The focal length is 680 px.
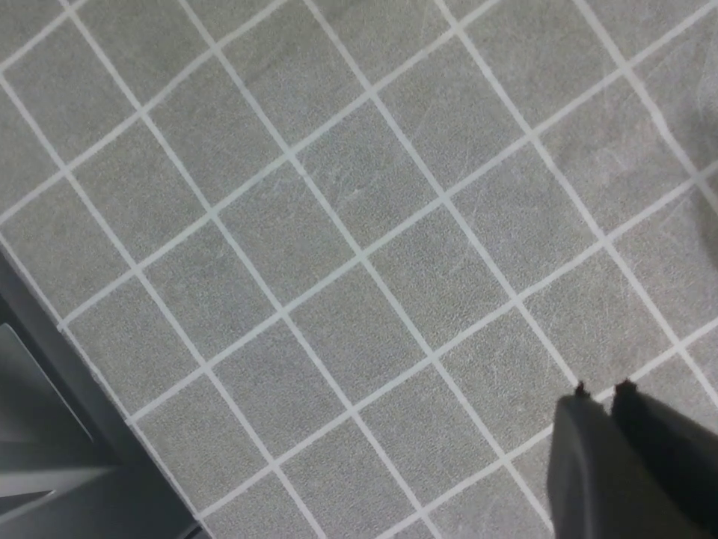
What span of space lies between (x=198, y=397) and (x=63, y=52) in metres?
0.150

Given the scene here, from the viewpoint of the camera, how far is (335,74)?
26.6 centimetres

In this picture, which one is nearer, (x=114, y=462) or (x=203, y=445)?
(x=203, y=445)

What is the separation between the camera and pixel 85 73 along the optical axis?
27.3 centimetres

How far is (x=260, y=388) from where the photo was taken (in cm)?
27.6

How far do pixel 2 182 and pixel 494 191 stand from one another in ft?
0.658

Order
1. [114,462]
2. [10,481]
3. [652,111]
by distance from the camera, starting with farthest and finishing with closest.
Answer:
[114,462]
[10,481]
[652,111]

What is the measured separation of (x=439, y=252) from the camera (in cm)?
26.9

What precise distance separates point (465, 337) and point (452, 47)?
11.2cm

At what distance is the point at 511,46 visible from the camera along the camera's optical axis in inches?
10.28

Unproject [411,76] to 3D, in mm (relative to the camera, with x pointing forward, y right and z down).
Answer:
(264, 20, -74)

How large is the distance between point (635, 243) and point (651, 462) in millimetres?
187

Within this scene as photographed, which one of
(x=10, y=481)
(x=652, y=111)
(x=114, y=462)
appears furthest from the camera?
(x=114, y=462)

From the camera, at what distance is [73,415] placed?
0.497 m

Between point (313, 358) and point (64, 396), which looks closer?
point (313, 358)

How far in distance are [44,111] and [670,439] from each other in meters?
0.264

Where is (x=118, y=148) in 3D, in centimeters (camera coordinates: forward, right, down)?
(27.4, -9.8, -4.9)

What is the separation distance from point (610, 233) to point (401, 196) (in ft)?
0.265

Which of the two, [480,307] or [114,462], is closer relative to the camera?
[480,307]

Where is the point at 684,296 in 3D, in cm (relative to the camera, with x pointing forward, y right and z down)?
(26.3, 12.3, 1.0)

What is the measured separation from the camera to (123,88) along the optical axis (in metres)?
0.272

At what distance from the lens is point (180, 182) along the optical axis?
0.273 m

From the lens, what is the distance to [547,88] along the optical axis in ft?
0.857
